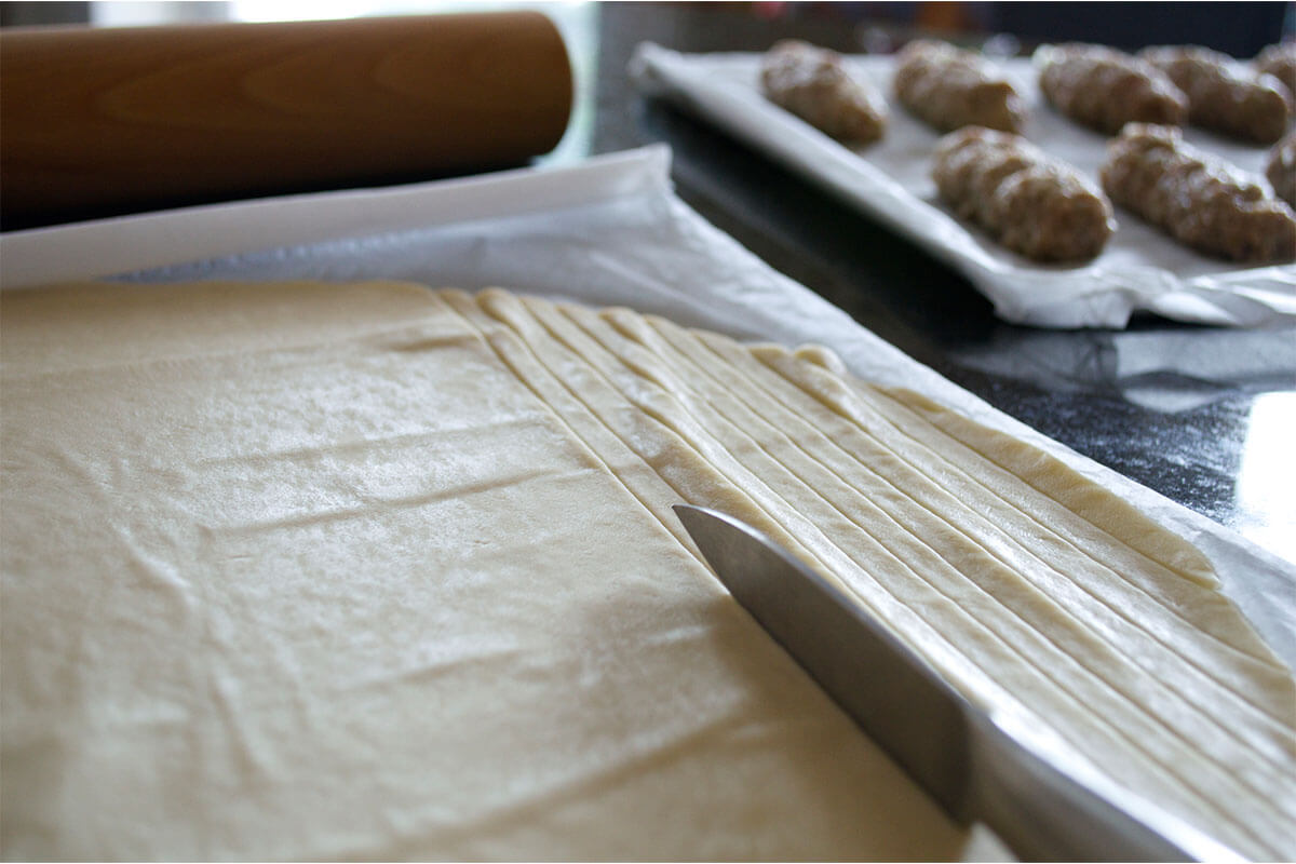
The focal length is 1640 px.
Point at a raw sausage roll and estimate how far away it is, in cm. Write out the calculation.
Pixel: (1022, 196)
Edge pixels: (935, 149), (1106, 241)
Size in pixels = sqrt((1106 - 935)^2 + (241 - 149)^2) = 194 px
True size ≈ 8.0 cm
Distance = focal length * true size / size in pixels = 1640 * 8.0 / 194 = 67.6 cm
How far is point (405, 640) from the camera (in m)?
0.449
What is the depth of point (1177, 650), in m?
0.462
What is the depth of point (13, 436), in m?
0.505
